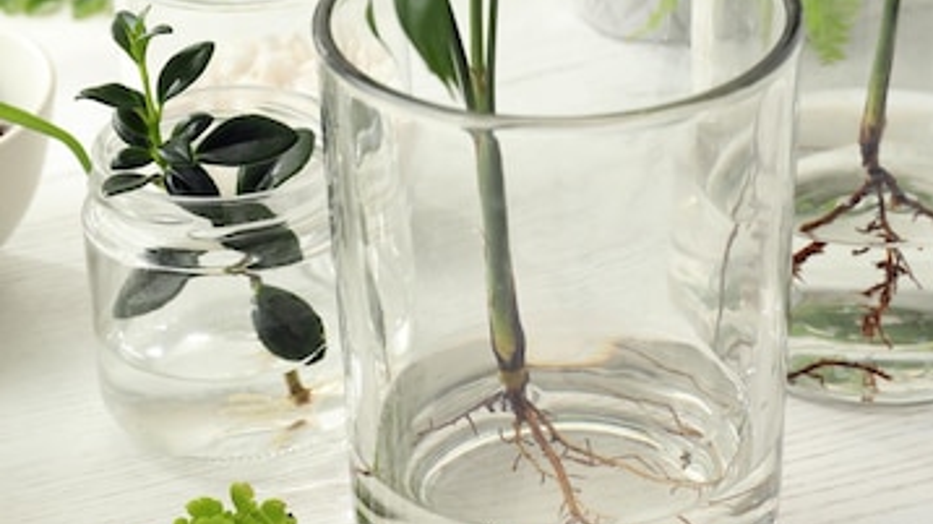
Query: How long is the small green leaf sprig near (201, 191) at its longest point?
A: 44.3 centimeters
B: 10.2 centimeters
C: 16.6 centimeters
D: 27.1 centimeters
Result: B
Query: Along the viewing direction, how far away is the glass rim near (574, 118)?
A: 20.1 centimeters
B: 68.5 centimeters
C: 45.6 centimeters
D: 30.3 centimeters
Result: B
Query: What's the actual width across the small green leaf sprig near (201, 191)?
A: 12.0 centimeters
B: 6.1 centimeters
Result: B
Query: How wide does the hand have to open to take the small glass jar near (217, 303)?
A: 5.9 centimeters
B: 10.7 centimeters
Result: A
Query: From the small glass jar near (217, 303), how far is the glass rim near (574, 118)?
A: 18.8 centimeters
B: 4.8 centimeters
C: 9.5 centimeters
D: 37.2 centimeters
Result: A
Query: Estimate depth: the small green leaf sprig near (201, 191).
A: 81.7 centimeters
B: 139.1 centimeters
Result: A
